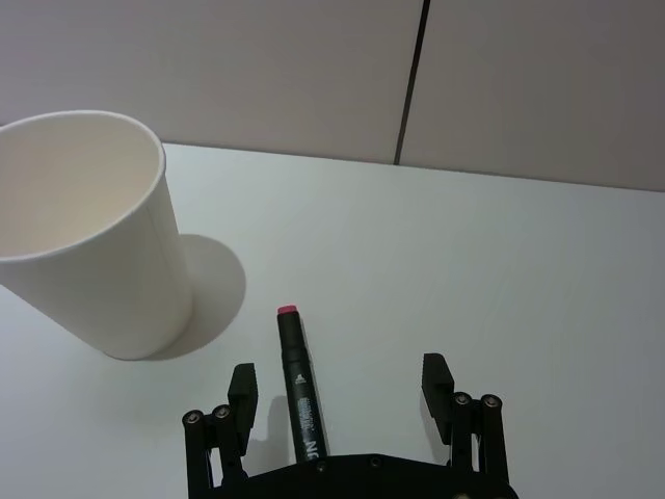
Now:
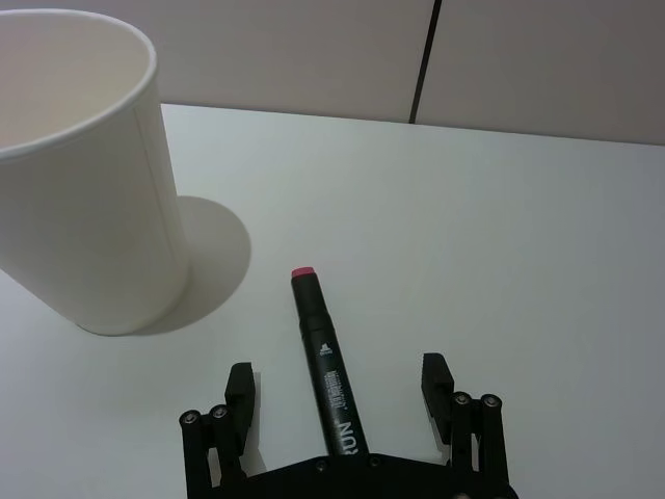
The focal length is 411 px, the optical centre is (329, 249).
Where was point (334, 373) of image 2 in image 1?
[305, 400]
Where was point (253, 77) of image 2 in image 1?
[253, 124]
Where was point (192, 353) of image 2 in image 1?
[194, 376]
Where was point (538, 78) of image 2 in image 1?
[508, 129]
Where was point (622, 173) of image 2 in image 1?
[584, 214]
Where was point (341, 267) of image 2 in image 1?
[322, 302]
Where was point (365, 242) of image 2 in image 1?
[344, 279]
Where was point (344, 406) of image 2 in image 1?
[311, 428]
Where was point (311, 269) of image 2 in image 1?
[293, 308]
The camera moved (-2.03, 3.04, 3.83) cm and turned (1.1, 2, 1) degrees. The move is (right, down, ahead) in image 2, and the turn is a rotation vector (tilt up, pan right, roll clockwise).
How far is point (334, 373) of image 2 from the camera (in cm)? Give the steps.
In image 1: (305, 400)
Lens distortion: small
Corrected for the turn = (305, 400) rotated by (-1.1, -2, -1) degrees = (293, 410)
Parallax in x = 293 - 334 = -41 px
Pixels from centre = 293 - 329 = -36 px
Depth = (focal length * move right - pixels from centre * move ahead) / parallax = (411 * (-2.03) - (-36) * 3.83) / (-41) = (-834.33 - (-137.88)) / (-41) = -696.45 / (-41) = 17.0 cm
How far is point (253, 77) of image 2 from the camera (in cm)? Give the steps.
In image 1: (253, 124)
Lens distortion: small
Corrected for the turn = (253, 124) rotated by (-1.1, -2, -1) degrees = (236, 133)
Parallax in y = 133 - 77 = 56 px
Pixels from centre = 133 - 249 = -116 px
Depth = (focal length * move down - pixels from centre * move ahead) / parallax = (411 * 3.04 - (-116) * 3.83) / 56 = (1249.44 - (-444.28)) / 56 = 1693.72 / 56 = 30.2 cm
